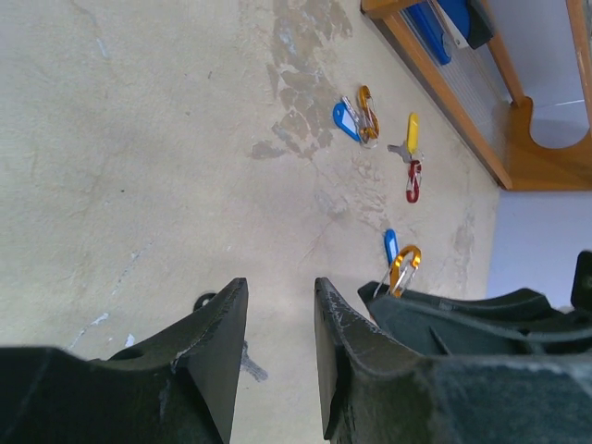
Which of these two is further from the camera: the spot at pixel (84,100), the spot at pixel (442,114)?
The spot at pixel (442,114).

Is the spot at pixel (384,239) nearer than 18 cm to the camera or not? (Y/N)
N.

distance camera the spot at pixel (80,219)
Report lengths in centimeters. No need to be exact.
18 cm.

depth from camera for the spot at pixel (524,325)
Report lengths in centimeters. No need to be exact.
19 cm.

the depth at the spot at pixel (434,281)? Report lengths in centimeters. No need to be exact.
49 cm.

